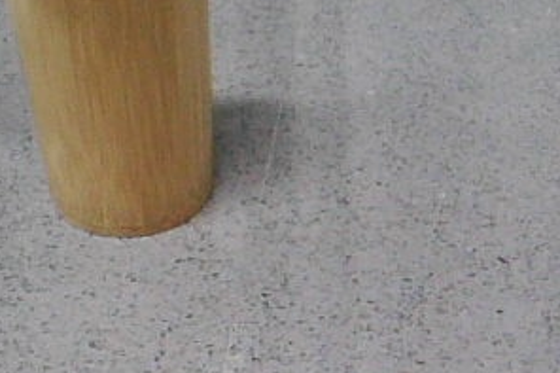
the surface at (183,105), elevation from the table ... 7.0 cm
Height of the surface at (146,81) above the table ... 8.9 cm
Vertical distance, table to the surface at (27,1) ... 12.1 cm
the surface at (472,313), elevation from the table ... 0.0 cm
